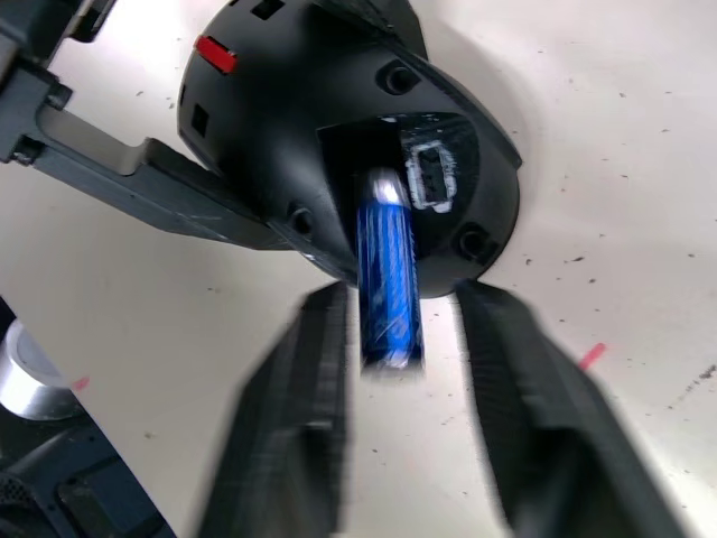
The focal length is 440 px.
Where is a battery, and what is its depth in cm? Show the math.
Pixel: (388, 280)
Opposite edges: (358, 271), (415, 267)
Size in pixels = √((415 - 358)² + (271 - 267)²) = 57 px
True size ≈ 1.3 cm
Distance from the camera = focal length × true size / size in pixels = 440 × 1.3 / 57 = 10.0 cm
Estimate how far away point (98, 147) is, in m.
0.10
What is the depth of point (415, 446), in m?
0.13
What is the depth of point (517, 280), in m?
0.12
